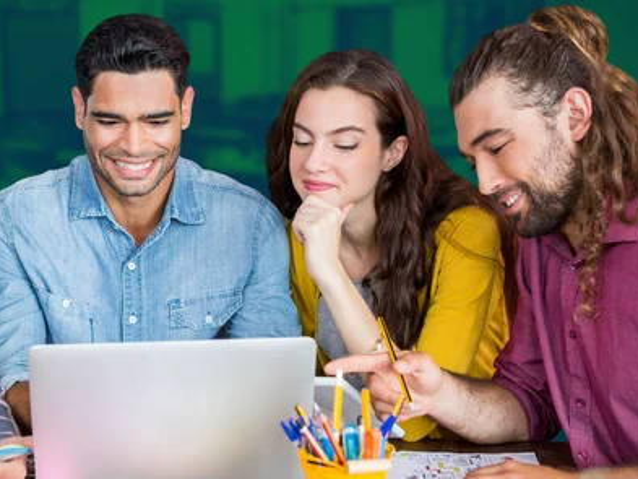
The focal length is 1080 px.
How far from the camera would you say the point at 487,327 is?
2.70 m

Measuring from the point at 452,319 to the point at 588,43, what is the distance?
687 millimetres

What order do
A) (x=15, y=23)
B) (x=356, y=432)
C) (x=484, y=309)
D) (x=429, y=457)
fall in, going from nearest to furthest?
(x=356, y=432) → (x=429, y=457) → (x=484, y=309) → (x=15, y=23)

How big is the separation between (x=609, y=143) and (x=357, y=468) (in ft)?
2.91

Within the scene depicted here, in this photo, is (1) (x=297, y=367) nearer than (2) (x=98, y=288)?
Yes

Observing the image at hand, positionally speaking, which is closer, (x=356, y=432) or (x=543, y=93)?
(x=356, y=432)

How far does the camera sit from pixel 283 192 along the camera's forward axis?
9.00ft

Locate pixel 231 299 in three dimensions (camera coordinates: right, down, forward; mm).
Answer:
(-212, 145, 2605)

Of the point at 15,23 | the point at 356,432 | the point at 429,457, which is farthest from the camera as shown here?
the point at 15,23

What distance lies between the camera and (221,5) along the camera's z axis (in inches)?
152

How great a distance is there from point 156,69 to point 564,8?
90 cm

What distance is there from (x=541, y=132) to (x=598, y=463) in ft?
2.06

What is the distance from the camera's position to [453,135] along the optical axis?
397 cm

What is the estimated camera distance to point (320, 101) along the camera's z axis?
2.51 meters

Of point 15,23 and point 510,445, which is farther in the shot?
point 15,23

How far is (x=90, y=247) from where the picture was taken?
2.55 m

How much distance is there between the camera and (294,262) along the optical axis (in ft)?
8.82

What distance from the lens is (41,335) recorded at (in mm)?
2467

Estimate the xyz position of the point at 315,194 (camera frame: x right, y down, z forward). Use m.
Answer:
(-0.01, -0.10, 2.48)

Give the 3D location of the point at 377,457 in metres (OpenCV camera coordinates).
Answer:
(0.08, 0.30, 1.50)

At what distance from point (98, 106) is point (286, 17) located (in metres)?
1.57

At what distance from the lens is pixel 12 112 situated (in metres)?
3.85

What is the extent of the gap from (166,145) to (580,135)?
0.93m
